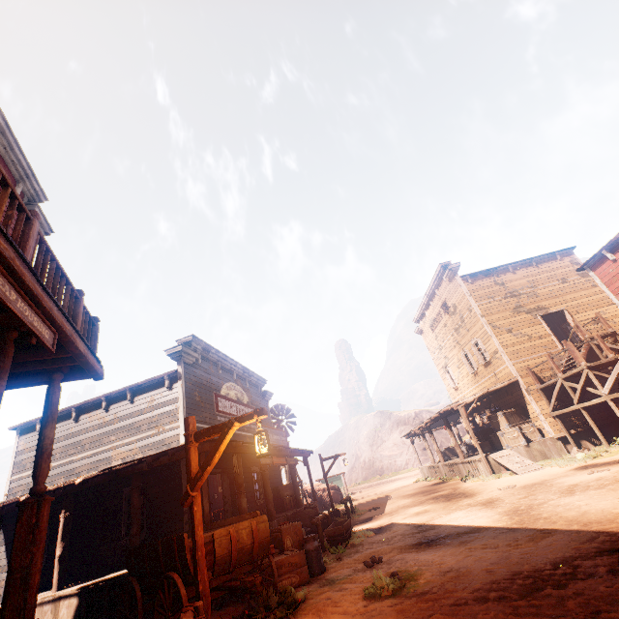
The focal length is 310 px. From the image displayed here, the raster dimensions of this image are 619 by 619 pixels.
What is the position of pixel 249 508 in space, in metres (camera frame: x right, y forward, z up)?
(-2.81, 14.38, -9.23)

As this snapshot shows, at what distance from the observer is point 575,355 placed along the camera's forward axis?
13.9m

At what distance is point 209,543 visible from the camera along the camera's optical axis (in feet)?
18.6

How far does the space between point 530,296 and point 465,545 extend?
1795 cm

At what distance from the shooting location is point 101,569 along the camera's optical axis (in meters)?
10.3

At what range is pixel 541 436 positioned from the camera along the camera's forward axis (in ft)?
52.9

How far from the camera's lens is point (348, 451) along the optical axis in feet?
236

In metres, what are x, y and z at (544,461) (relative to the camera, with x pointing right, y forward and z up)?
(11.04, 14.56, -7.17)

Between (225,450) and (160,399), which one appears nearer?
(225,450)

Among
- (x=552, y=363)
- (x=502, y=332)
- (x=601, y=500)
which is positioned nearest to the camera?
(x=601, y=500)

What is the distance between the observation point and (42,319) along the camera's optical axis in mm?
4059

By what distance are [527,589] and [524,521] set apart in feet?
11.8

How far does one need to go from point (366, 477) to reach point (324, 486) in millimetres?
36306

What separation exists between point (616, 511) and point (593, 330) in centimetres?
1668

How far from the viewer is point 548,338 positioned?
59.8 feet

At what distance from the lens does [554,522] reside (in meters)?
6.24

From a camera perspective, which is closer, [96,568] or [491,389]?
[96,568]

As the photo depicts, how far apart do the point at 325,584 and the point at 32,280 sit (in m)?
7.59

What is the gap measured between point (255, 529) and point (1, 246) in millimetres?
5712

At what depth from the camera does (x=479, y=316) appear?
1934cm

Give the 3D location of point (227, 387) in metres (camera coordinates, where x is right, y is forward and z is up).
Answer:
(-4.37, 16.53, -4.16)

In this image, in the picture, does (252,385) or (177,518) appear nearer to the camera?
(177,518)

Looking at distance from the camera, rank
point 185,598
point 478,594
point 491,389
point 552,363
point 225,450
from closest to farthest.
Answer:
point 478,594, point 185,598, point 225,450, point 552,363, point 491,389
